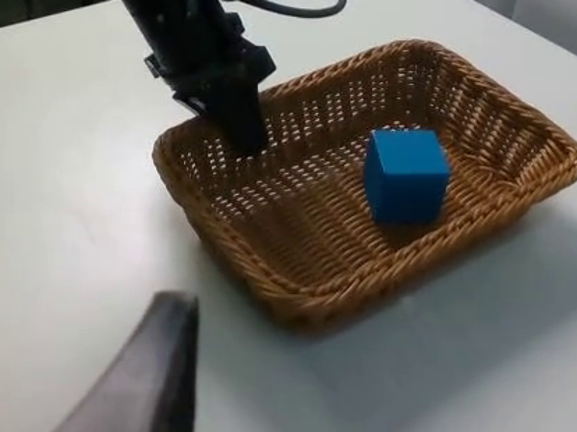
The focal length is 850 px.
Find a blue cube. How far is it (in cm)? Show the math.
Position in the image: (407, 170)
Edges: (406, 130), (406, 222)
Size in the image = 222 − 130 = 92 px
True size ≈ 7.2 cm
Distance from the camera = focal length × true size / size in the image = 850 × 7.2 / 92 = 66.5 cm
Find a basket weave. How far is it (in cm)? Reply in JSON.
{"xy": [283, 216], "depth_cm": 66.7}
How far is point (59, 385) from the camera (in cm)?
55.0
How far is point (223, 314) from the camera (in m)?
0.599
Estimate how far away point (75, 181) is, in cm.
71.8
